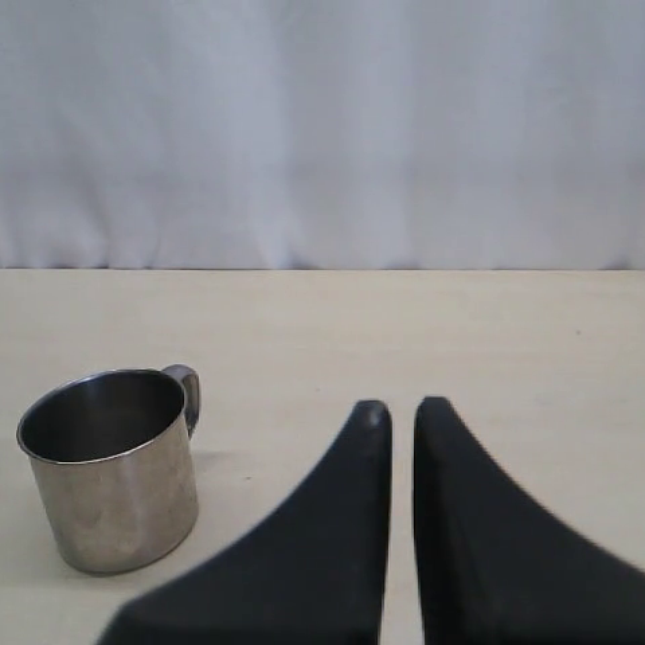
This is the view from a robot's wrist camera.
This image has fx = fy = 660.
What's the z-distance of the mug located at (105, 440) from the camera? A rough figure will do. ~0.40 meters
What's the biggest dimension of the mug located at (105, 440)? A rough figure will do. ~0.11 meters
